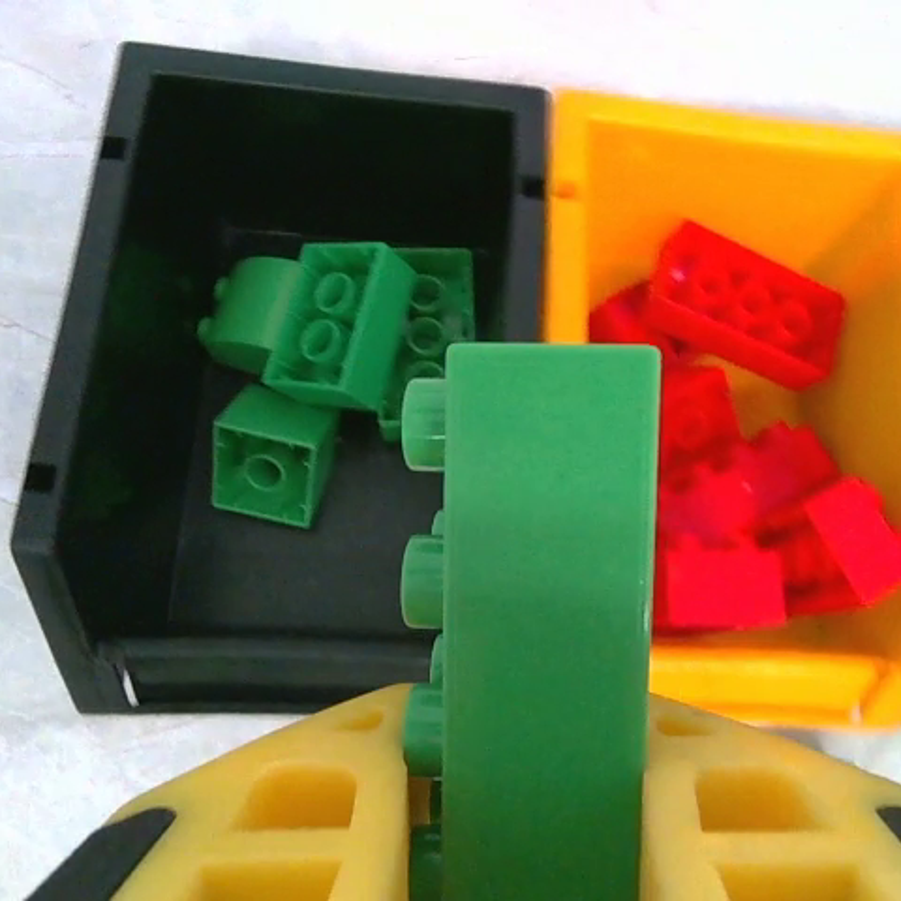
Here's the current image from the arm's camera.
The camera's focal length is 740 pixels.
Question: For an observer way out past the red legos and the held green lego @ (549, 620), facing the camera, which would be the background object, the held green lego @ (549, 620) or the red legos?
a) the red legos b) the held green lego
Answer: b

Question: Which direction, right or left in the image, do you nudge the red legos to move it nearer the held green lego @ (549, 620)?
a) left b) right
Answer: a

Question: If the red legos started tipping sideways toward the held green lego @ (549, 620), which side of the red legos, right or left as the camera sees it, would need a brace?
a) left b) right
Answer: a

